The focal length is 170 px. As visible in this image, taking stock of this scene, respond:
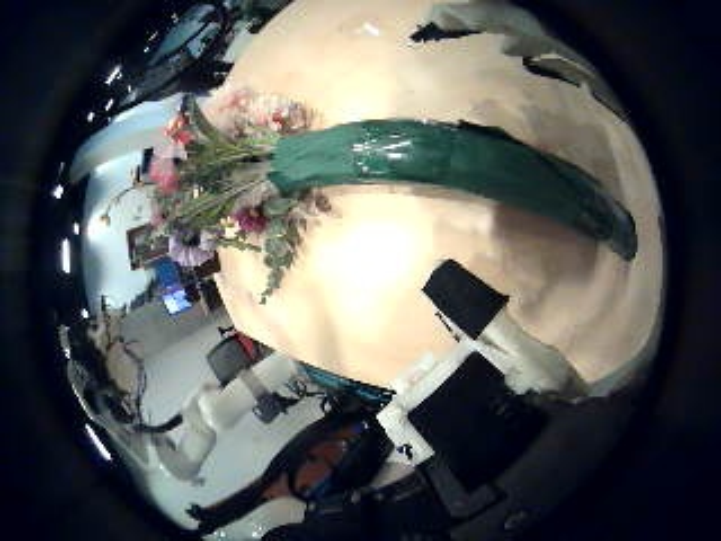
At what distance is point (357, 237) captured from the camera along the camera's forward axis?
15.1cm

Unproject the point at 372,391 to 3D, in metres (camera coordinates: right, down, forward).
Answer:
(0.038, 0.263, 0.308)

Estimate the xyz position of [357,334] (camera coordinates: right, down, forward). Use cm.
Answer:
(0.3, 8.0, 19.2)

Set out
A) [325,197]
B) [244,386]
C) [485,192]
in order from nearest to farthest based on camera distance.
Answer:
1. [485,192]
2. [325,197]
3. [244,386]

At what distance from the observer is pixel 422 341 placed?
0.145 metres

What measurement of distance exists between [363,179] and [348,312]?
0.468 ft

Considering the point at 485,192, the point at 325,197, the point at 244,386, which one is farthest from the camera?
the point at 244,386

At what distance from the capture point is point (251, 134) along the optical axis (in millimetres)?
111

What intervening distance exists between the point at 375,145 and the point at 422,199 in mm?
55

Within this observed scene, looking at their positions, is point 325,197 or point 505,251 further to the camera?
point 325,197

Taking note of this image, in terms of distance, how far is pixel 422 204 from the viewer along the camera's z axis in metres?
0.111

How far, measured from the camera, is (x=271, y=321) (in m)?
0.339

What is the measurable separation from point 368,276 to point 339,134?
116mm

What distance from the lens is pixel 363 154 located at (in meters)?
0.077

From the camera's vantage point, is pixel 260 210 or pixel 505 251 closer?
pixel 505 251

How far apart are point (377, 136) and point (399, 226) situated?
0.069 meters

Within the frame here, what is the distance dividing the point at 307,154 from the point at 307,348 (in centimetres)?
29.1

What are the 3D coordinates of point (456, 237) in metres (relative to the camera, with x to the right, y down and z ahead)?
(0.070, -0.020, 0.105)

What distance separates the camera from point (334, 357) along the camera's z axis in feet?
0.783

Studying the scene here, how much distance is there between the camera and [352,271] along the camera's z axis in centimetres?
16.7

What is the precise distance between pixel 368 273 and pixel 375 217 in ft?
0.170

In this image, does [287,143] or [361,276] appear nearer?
[287,143]

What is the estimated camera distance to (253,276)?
1.050 ft
